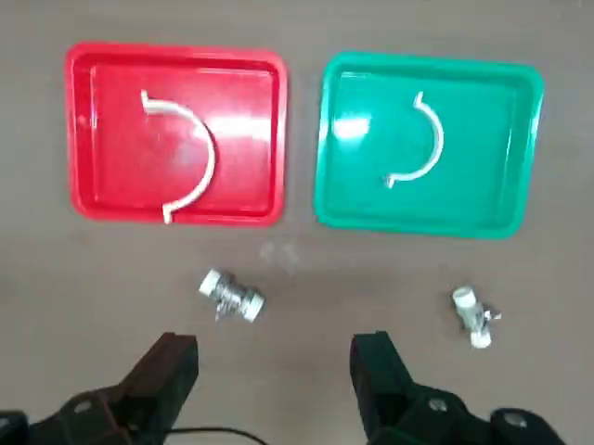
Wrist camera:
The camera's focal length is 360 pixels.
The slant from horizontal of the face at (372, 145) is 0 degrees.
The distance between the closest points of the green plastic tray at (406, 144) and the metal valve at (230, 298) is 15.8 cm.
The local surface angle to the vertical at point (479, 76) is 29 degrees.
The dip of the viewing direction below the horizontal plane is 82 degrees.
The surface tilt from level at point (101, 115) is 1 degree.
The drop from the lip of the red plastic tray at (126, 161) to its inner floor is 2.2 cm.
